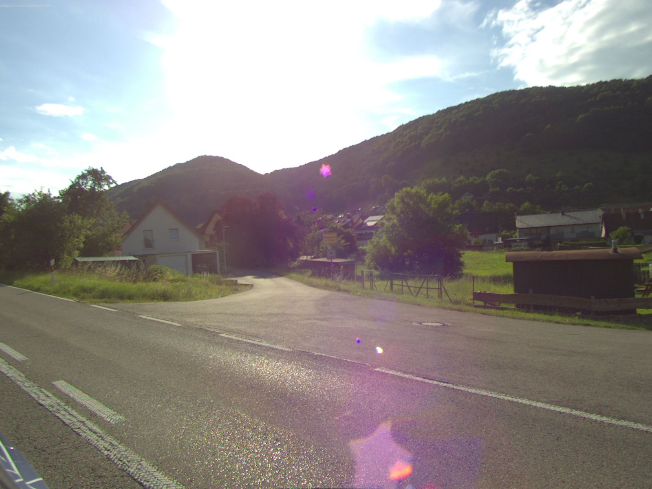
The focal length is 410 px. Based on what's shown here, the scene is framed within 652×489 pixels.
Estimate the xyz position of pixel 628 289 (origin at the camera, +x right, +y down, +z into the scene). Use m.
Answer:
(9.02, 1.32, 12.16)

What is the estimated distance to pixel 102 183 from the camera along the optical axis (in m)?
30.5

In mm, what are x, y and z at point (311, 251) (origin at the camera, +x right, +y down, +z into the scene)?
(-2138, 920, 58204)

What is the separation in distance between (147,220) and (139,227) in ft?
3.68

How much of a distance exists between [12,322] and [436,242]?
33.7m

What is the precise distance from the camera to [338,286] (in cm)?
2290

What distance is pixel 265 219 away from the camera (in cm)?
5090

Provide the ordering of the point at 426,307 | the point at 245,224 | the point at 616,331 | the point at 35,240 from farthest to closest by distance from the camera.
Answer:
1. the point at 245,224
2. the point at 35,240
3. the point at 426,307
4. the point at 616,331

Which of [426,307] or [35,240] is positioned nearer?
[426,307]

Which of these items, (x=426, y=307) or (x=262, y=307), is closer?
(x=262, y=307)

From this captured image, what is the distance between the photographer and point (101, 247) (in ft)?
106

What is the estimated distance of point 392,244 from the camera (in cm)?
3793

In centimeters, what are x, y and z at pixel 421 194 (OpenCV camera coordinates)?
(952, -487, 4051)

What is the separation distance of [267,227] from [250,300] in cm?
3680

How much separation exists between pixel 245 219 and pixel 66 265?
3016cm

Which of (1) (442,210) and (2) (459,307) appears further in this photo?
(1) (442,210)

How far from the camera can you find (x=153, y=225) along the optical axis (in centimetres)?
4596

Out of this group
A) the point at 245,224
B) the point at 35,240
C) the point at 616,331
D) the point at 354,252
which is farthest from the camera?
the point at 354,252

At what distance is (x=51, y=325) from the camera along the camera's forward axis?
8.00 metres

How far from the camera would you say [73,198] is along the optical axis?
28912mm

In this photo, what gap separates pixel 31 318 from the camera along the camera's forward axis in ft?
29.6

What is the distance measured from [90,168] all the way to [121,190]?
268 cm

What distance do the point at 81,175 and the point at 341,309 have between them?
28714 mm
